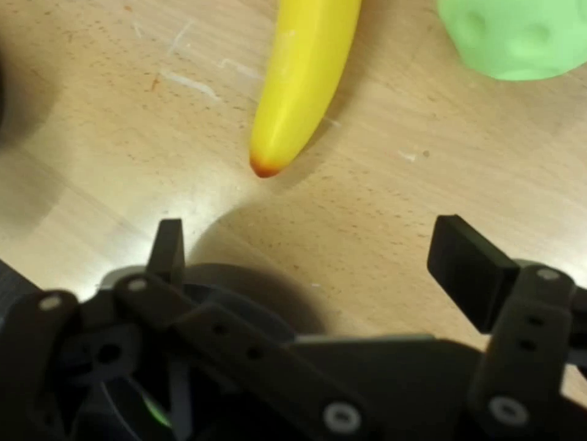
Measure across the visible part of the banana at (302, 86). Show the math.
Physical span ≈ 3.6 cm
Edge pixels: (266, 79), (334, 93)
Span in pixels = √((334 - 266)² + (93 - 79)²) = 69 px
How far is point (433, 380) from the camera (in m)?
0.083
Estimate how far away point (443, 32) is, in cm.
22.2
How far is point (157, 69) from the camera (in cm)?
29.4
